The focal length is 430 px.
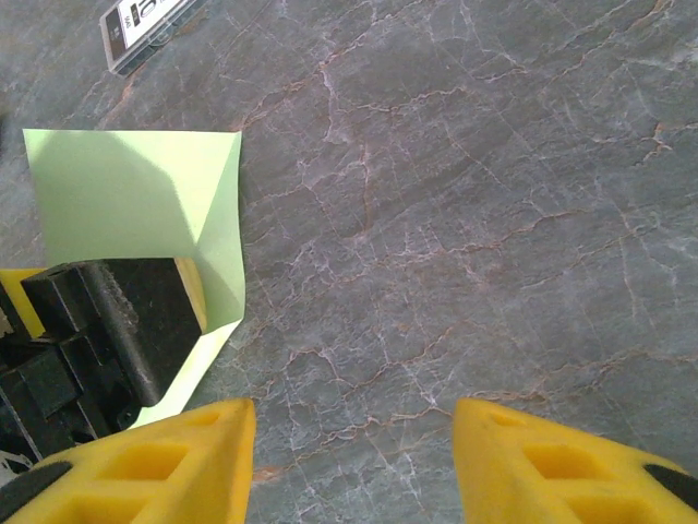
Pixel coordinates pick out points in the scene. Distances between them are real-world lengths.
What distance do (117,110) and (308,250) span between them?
0.632 feet

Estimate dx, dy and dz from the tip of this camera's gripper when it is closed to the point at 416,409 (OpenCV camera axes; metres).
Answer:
(0.023, 0.021, 0.065)

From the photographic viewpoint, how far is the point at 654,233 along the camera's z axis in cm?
13.7

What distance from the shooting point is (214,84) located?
24.7 cm

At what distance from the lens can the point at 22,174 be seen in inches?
12.79

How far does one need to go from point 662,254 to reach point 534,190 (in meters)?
0.04

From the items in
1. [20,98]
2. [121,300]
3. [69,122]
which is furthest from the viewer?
[20,98]

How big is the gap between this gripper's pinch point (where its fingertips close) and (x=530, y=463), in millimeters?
39

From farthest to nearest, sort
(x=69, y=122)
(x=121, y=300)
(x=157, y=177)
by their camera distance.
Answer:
(x=69, y=122) > (x=157, y=177) > (x=121, y=300)

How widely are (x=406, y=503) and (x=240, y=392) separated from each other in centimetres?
8.6

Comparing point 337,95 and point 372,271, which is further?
point 337,95

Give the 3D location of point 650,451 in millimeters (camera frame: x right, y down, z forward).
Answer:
(88, 57, 126)

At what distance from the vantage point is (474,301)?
0.515 ft

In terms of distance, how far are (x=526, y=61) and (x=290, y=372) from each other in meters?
0.16

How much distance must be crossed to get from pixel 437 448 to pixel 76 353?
0.13 m

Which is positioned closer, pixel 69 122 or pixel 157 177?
pixel 157 177

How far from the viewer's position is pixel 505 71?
0.17 meters

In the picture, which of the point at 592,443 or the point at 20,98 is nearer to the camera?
the point at 592,443

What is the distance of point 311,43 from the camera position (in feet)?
0.72

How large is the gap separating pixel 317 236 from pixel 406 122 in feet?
0.21

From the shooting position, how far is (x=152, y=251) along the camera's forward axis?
0.722 ft

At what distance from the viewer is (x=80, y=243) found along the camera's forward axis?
22.7cm

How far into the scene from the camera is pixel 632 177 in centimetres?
14.3

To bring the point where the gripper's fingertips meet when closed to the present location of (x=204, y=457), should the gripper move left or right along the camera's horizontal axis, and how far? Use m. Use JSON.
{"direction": "left", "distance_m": 0.024}

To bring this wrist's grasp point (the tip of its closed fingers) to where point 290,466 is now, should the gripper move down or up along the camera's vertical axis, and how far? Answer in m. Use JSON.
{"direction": "down", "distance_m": 0.051}

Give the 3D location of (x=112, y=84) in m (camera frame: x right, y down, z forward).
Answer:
(-0.168, -0.121, 0.295)

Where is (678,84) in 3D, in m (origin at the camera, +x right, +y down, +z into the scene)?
(0.110, -0.059, 0.142)
